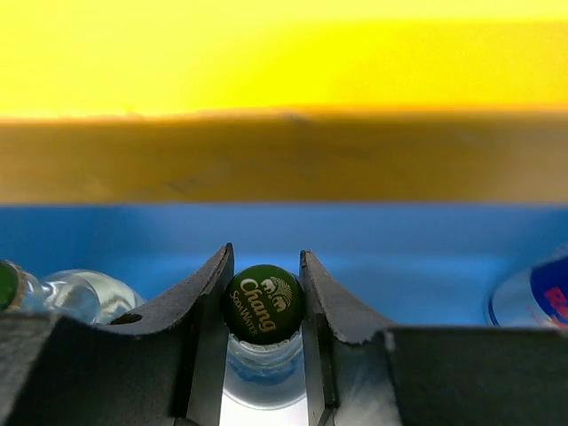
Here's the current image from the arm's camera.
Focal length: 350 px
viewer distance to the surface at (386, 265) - 30.3 cm
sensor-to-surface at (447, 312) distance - 28.1 cm
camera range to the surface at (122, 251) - 31.4 cm
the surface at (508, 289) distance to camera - 25.4 cm
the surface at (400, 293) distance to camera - 29.0 cm
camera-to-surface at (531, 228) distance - 32.0 cm
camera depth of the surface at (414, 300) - 28.7 cm
